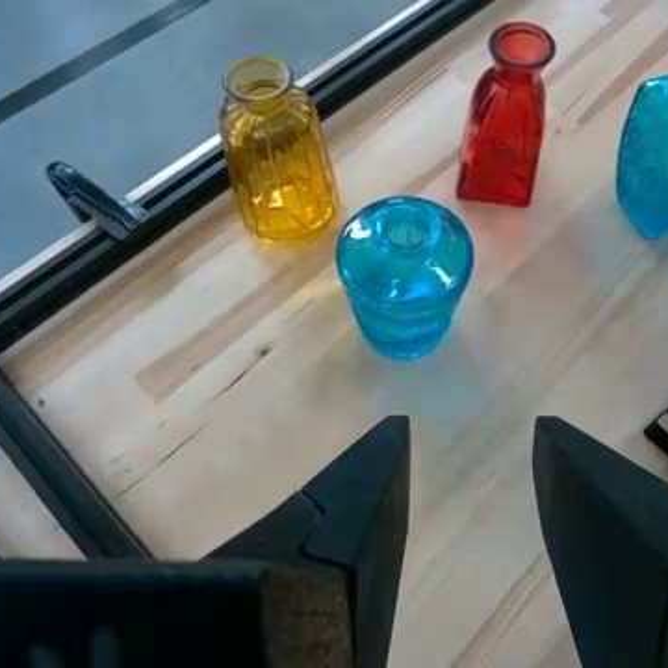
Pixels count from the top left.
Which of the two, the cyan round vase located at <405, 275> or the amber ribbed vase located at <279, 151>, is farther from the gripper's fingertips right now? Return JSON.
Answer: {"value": "amber ribbed vase"}
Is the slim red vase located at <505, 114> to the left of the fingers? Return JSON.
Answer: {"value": false}
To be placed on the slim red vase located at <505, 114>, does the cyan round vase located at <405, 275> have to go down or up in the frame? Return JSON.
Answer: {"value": "up"}
